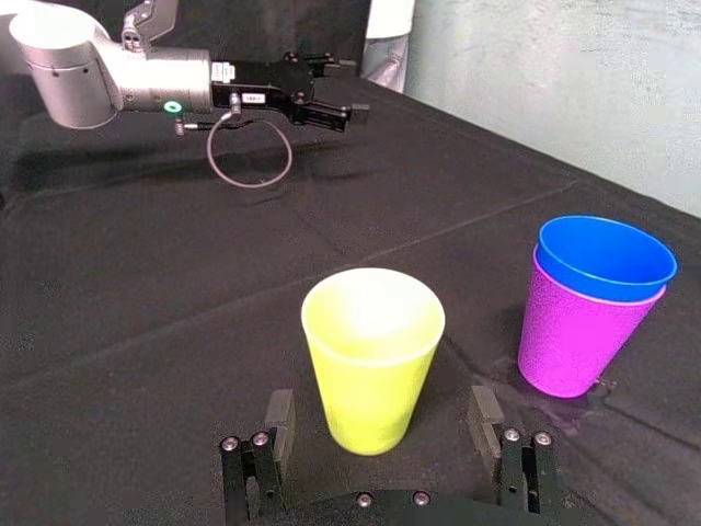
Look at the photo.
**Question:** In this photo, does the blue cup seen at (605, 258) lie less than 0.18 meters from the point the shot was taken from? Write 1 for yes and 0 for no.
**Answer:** 0

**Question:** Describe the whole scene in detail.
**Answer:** Colorful cups stand on a surface covered in black cloth, with a yellow-green one between the fingers of a gripper at the bottom of the view and a blue one nested in a purple one to the right. A silver robot arm with a black gripper and a looped cable reaches in from the upper left. A pale wall is visible at the upper right.

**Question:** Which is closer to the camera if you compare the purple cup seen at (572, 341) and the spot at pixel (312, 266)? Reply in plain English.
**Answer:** The purple cup seen at (572, 341).

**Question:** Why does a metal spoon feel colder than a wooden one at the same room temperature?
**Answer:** Metal conducts heat away from your hand faster than wood does.

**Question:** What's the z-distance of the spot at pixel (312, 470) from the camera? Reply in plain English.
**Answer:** Somewhere near 0.217 meters.

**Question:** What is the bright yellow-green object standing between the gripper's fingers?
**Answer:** A plastic cup

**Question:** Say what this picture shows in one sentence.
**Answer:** A gripper is positioned around a yellow-green cup on a black cloth, with a blue cup stacked inside a purple one nearby and another robot arm in the background.

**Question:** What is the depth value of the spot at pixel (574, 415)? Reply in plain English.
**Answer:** About 0.244 meters from the camera.

